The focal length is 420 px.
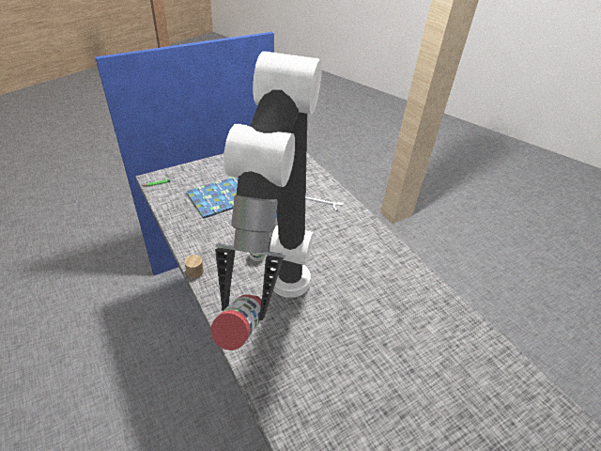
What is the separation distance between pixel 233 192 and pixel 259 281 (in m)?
0.42

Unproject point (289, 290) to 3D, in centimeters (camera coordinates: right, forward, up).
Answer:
(-3.1, 115.0, -17.9)

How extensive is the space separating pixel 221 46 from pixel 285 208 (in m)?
0.98

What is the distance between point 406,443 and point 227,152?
0.71m

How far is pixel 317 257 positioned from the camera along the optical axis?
4.245 feet

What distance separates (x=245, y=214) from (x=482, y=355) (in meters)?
0.76

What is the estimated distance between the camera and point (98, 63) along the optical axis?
1.42m

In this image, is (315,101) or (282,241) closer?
(315,101)

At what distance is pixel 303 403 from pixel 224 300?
37.8cm

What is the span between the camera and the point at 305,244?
41.91 inches

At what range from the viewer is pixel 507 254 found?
2426 mm

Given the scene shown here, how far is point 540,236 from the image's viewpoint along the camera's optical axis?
255.8 cm

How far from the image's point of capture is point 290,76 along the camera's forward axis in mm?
668

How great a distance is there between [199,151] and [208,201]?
0.48 metres

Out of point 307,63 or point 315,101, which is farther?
point 315,101

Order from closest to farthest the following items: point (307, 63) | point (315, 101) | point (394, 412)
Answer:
point (307, 63) → point (315, 101) → point (394, 412)

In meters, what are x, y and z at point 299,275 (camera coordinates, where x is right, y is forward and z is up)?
(-0.005, 1.160, -0.139)

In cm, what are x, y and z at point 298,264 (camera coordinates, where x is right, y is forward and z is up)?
(-0.7, 112.2, -10.4)

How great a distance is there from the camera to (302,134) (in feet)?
2.55

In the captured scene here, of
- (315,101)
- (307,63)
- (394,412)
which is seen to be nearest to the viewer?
(307,63)

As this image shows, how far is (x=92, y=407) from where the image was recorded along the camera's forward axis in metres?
1.64

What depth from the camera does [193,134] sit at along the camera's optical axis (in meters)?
1.78
